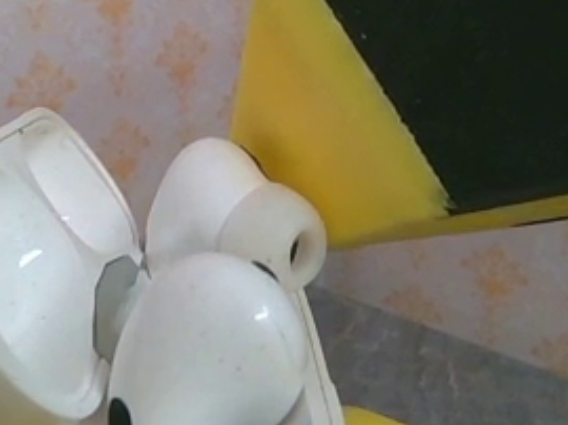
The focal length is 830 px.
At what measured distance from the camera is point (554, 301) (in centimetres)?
71.2

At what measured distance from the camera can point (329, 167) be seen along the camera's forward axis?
9.0cm

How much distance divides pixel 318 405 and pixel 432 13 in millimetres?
37

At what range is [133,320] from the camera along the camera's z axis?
0.231ft

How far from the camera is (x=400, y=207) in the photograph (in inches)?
3.25

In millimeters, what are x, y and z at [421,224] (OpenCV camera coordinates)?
(13, 1, 84)

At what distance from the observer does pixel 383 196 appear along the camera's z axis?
84 mm

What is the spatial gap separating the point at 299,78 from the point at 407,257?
2.306 feet

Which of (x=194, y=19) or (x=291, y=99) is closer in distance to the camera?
(x=291, y=99)

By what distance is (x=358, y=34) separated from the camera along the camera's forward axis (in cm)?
8.3

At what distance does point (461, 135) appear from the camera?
0.255 feet

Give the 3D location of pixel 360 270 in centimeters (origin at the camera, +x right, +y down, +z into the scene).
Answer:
(7.2, 5.4, 81.5)

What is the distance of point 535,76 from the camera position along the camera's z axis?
7.4 cm

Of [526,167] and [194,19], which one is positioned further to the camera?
[194,19]

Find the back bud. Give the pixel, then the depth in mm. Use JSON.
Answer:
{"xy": [236, 211], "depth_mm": 85}

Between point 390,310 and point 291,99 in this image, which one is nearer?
point 291,99

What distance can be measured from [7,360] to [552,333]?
0.708m
